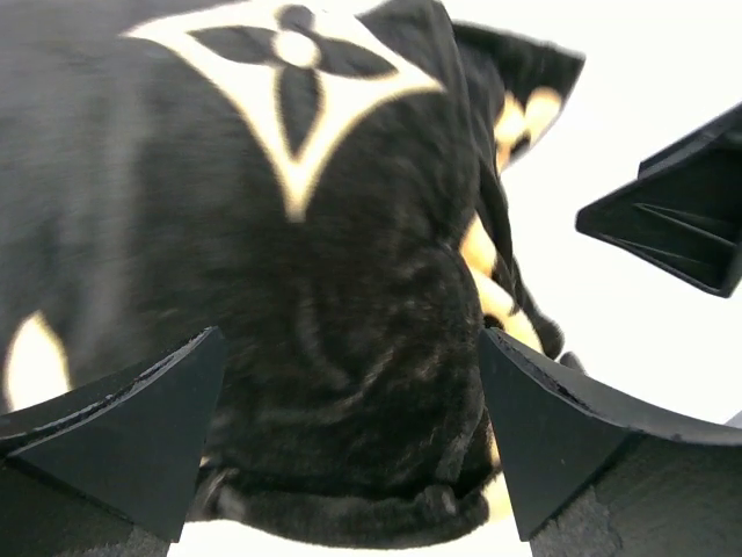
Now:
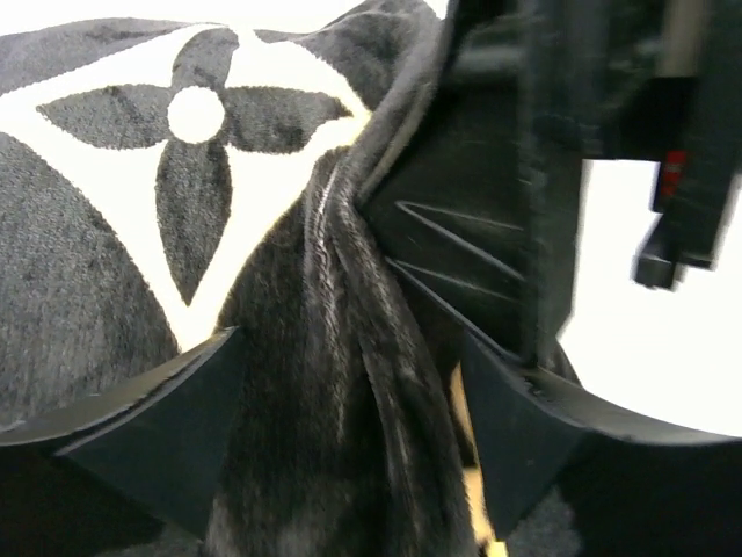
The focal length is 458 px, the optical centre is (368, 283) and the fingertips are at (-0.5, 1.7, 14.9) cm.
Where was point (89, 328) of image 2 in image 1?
[227, 175]
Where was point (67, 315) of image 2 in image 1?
[212, 164]
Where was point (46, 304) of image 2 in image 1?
[197, 156]
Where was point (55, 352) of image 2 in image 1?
[203, 188]
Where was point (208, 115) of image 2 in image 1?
[305, 51]
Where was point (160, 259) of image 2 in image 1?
[276, 134]
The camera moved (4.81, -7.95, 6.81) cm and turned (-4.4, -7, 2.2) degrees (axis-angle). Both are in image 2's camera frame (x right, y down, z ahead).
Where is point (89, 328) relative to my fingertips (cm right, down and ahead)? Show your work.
Match in image 1: (227, 175)
Lens distortion: small
Without the rotation = (227, 175) rotated by (4.4, 7, -2.2) degrees = (279, 145)
Disparity in x = 279 - 89 = 190 px
Pixels from centre = 279 - 368 = -89 px
Depth = (focal length * move right - pixels from centre * move ahead) / disparity = (458 * 4.81 - (-89) * 6.81) / 190 = (2202.98 - (-606.09)) / 190 = 2809.07 / 190 = 14.8 cm
Right of the camera = (x - centre x) * depth / focal length = (89 - 368) * 14.8 / 458 = -9.0 cm
Down from the camera = (y - centre y) * depth / focal length = (328 - 283) * 14.8 / 458 = 1.5 cm
Offset = (right, down, depth) - fingertips = (-9.0, 1.5, 14.8) - (-0.5, 1.7, 14.9) = (-8.5, -0.2, -0.1) cm
Is that point where the fingertips would close? no
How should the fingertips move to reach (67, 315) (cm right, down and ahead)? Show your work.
Match in image 1: (212, 164)
Lens distortion: small
Without the rotation = (212, 164) rotated by (4.4, 7, -2.2) degrees = (265, 135)
Disparity in x = 265 - 67 = 198 px
Pixels from centre = 265 - 368 = -103 px
Depth = (focal length * move right - pixels from centre * move ahead) / disparity = (458 * 4.81 - (-103) * 6.81) / 198 = (2202.98 - (-701.43)) / 198 = 2904.41 / 198 = 14.7 cm
Right of the camera = (x - centre x) * depth / focal length = (67 - 368) * 14.7 / 458 = -9.7 cm
Down from the camera = (y - centre y) * depth / focal length = (315 - 283) * 14.7 / 458 = 1.0 cm
Offset = (right, down, depth) - fingertips = (-9.7, 1.0, 14.7) - (-0.5, 1.7, 14.9) = (-9.2, -0.7, -0.2) cm
Is that point where the fingertips would close? no
